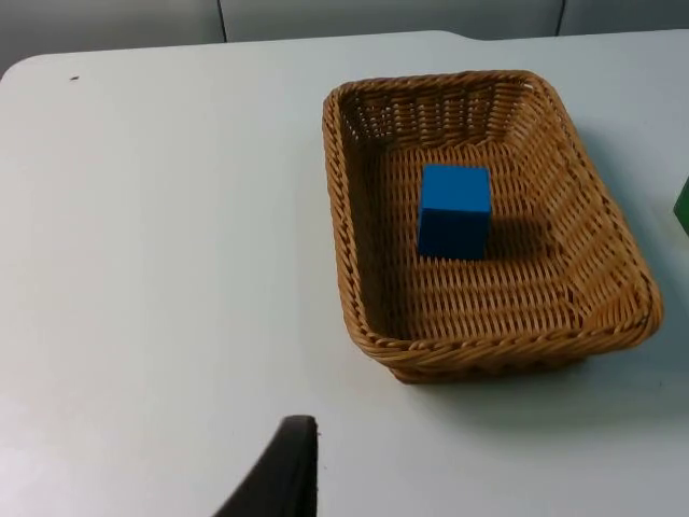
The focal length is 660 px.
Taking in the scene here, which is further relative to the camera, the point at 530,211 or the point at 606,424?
the point at 530,211

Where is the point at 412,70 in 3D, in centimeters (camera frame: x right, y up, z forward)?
(6.9, 21.5, 71.2)

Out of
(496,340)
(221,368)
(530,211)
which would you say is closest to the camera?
(496,340)

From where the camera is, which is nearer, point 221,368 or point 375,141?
point 221,368

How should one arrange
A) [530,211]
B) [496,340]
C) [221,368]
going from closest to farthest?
1. [496,340]
2. [221,368]
3. [530,211]

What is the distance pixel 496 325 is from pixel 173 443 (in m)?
0.236

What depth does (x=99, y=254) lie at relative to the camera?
0.545 metres

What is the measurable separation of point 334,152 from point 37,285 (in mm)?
257

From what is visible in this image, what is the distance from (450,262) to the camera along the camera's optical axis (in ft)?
1.694

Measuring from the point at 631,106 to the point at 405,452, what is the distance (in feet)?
1.441

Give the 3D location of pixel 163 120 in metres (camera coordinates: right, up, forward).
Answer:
(-0.186, 0.151, 0.666)

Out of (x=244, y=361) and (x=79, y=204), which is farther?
(x=79, y=204)

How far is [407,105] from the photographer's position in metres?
0.592

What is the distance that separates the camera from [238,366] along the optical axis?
1.540 ft

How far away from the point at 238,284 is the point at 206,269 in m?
0.032

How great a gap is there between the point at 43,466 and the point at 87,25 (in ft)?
1.855

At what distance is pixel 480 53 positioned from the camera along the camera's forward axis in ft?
2.401

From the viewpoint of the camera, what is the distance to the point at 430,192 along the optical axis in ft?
1.606

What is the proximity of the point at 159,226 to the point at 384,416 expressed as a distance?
0.261 metres

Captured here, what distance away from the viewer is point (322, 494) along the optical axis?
1.335 feet

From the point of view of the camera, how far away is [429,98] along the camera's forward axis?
1.934 feet

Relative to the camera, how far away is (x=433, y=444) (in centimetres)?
42.7

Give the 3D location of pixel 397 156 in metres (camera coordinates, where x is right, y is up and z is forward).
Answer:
(0.045, 0.104, 0.604)
